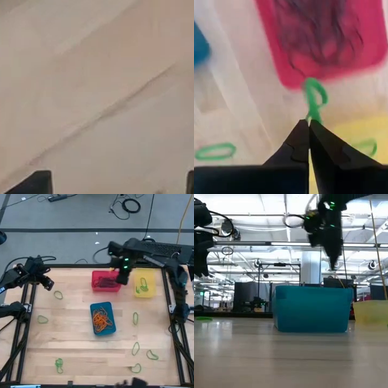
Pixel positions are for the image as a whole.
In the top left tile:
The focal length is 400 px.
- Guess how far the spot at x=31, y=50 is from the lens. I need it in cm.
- The camera is 26.7 centimeters from the spot at x=31, y=50.
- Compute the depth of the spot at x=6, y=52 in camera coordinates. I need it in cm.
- It's roughly 26.7 centimeters from the lens.
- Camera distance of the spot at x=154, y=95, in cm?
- Close to 26.0 centimeters.
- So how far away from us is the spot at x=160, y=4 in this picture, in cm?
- Its depth is about 27.9 centimeters.
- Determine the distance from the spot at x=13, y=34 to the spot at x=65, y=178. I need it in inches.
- Estimated: 4.0 inches.
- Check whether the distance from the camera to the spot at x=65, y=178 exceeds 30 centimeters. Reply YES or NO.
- NO
